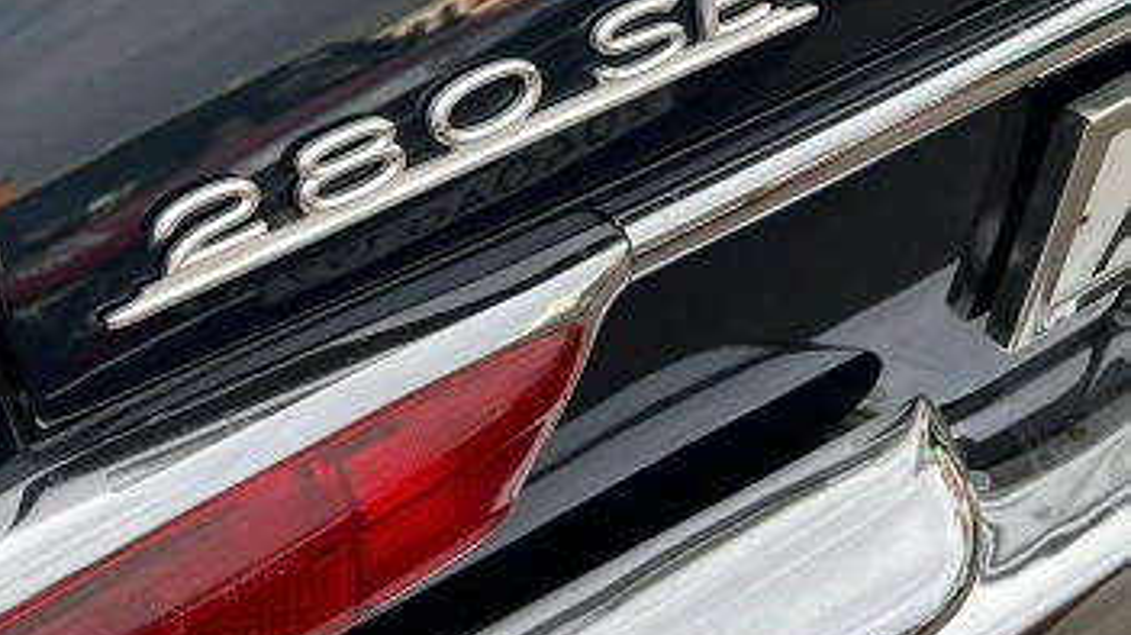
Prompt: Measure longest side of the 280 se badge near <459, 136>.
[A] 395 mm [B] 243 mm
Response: B

